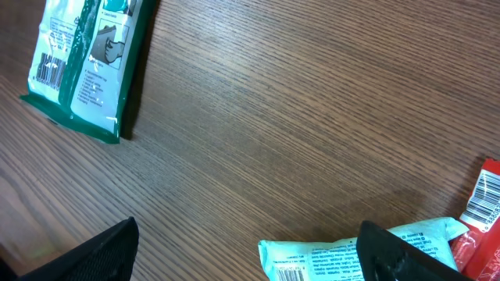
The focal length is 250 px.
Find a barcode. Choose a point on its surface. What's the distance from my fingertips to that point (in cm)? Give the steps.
Where the fingertips would meet: at (246, 232), depth ≈ 9.5 cm
Barcode: at (51, 66), depth ≈ 26.3 cm
Forward = object depth - fingertip depth = 26.3 - 9.5 = 16.8 cm
Right of the fingertips ≈ -20.6 cm
Down from the fingertips ≈ -11.2 cm
Total distance = √(forward² + right² + down²) = √(16.8² + (-20.6)² + (-11.2)²) = 28.8 cm
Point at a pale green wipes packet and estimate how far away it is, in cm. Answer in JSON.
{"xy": [294, 261], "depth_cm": 16.9}
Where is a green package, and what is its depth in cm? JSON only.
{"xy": [92, 30], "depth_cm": 24.6}
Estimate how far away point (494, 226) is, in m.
0.142
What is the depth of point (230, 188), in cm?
21.3
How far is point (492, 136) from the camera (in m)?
0.149
